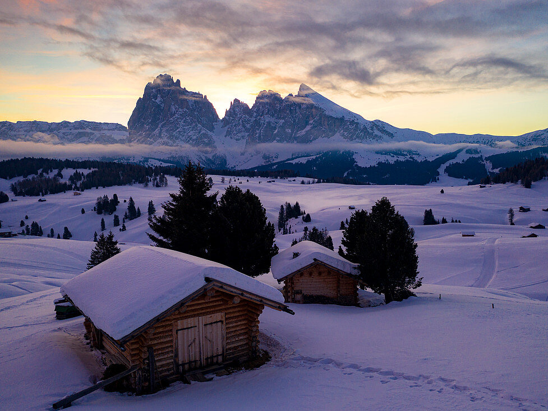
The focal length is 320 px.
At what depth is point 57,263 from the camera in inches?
2021

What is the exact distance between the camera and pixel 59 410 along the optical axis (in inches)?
359

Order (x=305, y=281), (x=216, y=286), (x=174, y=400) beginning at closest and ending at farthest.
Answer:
(x=174, y=400) < (x=216, y=286) < (x=305, y=281)

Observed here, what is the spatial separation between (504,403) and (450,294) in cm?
2195

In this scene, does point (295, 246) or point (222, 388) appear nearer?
point (222, 388)

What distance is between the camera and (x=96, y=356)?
1346 cm

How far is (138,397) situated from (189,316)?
2734 millimetres

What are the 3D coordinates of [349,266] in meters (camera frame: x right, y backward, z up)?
(5.89, -24.99, -4.75)

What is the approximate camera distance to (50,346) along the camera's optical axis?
13.6 m

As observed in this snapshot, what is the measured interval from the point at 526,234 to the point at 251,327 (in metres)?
78.6

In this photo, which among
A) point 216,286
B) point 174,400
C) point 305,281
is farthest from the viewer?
point 305,281

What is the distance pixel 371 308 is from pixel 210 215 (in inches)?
561

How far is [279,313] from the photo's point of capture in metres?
20.0

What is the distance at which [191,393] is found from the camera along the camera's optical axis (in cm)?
1015

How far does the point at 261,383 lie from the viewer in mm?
10477

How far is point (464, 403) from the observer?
786 cm

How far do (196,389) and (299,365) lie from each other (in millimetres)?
3719

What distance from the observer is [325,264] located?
80.7ft

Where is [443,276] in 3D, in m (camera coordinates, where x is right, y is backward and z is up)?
(22.08, -41.23, -9.31)

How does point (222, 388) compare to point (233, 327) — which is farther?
point (233, 327)

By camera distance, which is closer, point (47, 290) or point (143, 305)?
point (143, 305)

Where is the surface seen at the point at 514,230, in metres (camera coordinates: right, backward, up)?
(57.59, -75.13, -5.99)

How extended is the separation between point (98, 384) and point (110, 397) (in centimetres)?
76
